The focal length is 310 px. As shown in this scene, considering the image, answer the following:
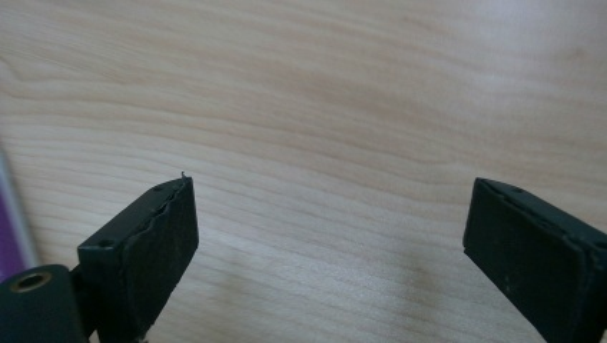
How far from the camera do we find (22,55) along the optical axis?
175 mm

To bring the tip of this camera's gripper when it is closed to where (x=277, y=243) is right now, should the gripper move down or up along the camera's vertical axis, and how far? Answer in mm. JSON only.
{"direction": "down", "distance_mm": 22}

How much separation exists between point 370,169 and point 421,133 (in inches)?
1.30

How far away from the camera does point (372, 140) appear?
146mm

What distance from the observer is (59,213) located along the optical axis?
0.421ft

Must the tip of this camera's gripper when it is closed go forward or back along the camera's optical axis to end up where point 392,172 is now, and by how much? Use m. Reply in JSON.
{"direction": "forward", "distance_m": 0.025}

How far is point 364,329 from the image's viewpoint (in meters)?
0.107

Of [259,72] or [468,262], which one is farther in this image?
[259,72]

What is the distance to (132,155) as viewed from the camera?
14.2cm

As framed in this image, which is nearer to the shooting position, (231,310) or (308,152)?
(231,310)

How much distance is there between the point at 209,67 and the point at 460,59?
0.455ft

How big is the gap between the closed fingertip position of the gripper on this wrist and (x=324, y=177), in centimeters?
2.4

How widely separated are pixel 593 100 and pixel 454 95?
70mm

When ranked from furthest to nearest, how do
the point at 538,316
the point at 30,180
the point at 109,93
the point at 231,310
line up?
the point at 109,93 > the point at 30,180 > the point at 231,310 > the point at 538,316

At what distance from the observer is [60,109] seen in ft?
0.511

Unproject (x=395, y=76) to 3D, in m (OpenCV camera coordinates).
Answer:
(0.050, -0.051, 0.166)

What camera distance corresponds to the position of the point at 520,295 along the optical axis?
0.242 ft

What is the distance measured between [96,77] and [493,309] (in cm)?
21.2

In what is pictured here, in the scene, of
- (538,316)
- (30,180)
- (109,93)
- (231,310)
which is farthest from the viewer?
(109,93)

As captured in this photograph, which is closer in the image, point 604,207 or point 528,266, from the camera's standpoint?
point 528,266

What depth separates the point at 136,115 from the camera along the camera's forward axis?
154mm

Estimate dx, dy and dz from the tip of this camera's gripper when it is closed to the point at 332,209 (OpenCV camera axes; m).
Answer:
(0.004, 0.009, 0.017)

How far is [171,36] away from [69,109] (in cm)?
6.8

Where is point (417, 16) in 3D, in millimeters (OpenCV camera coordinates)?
(71, -96, 191)

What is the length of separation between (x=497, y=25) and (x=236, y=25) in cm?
15.8

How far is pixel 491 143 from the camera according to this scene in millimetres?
145

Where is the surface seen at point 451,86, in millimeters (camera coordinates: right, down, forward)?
(78, -45, 162)
